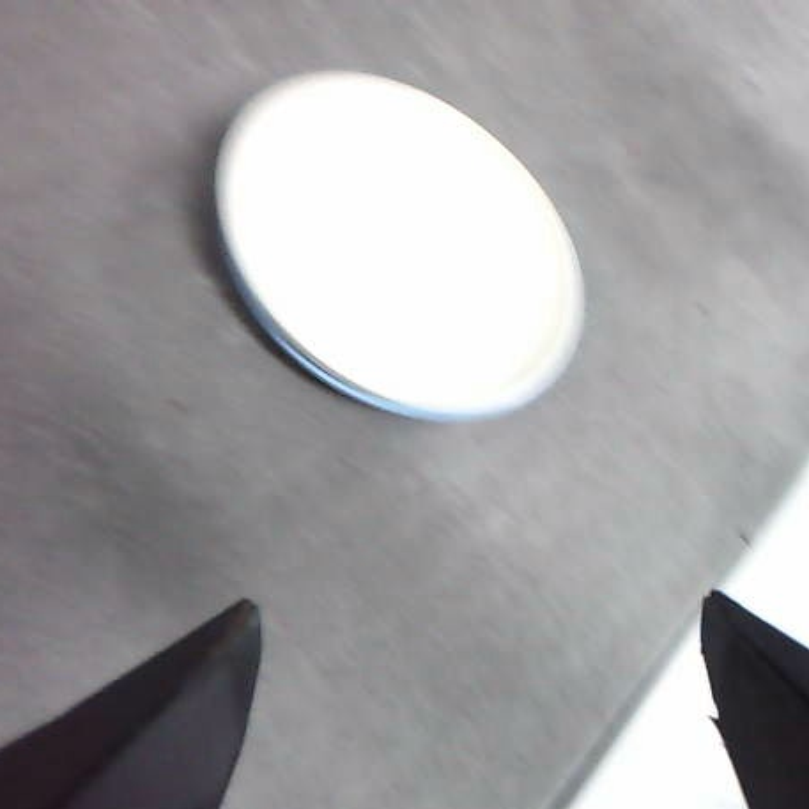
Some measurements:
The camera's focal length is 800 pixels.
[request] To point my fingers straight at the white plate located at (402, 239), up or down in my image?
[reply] For the fingers to point right at the white plate, the wrist-cam view says move up.
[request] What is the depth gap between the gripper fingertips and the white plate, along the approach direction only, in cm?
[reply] The white plate lies ahead of the gripper tips, along the gripper axis, by 36.0 centimeters.
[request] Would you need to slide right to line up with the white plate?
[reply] Nope.
